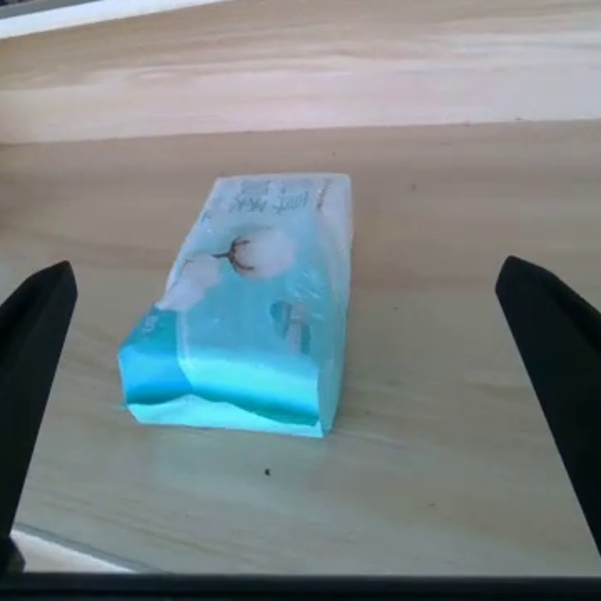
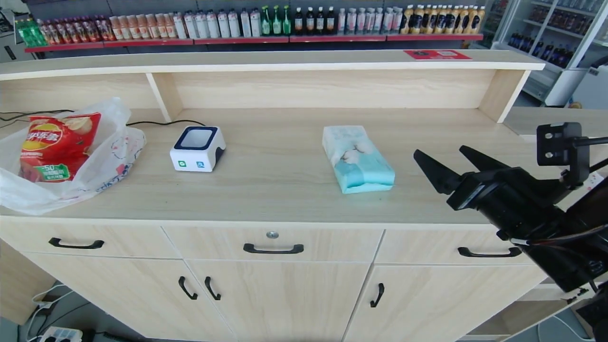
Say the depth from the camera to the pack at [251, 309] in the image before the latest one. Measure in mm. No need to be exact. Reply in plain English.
It's about 287 mm away.
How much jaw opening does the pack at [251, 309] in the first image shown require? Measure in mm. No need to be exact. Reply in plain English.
Just about 103 mm.
